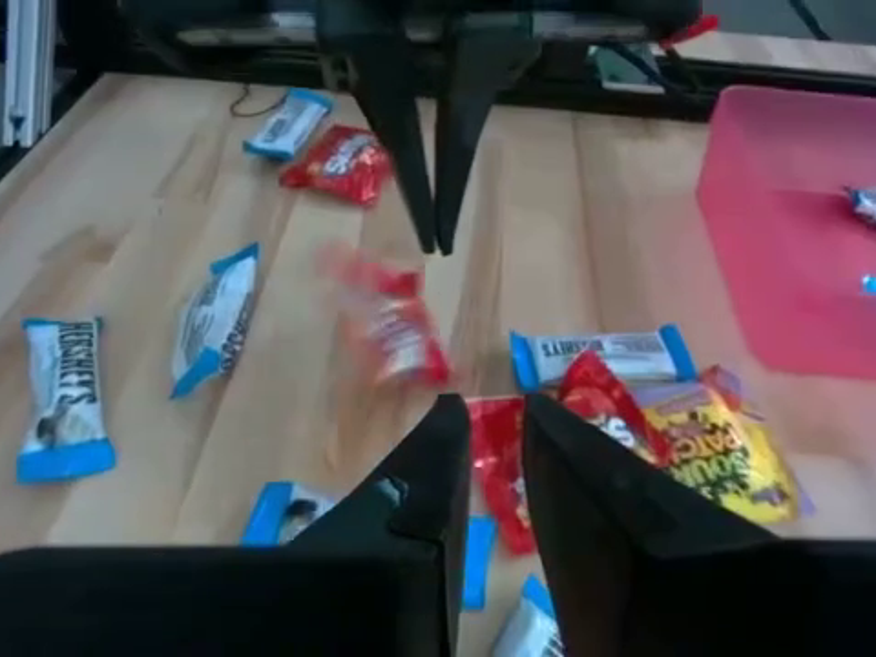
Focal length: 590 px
**Question:** If the red packet located at (x=497, y=411) should be pushed toward the yellow packet located at (x=729, y=464), do the fingers go on its right or left side in the camera image?
a. right
b. left
**Answer:** b

**Question:** To widen the gap between the red packet located at (x=497, y=411) and the yellow packet located at (x=729, y=464), which way in the picture should the red packet located at (x=497, y=411) be slid, left or right?
a. left
b. right
**Answer:** a

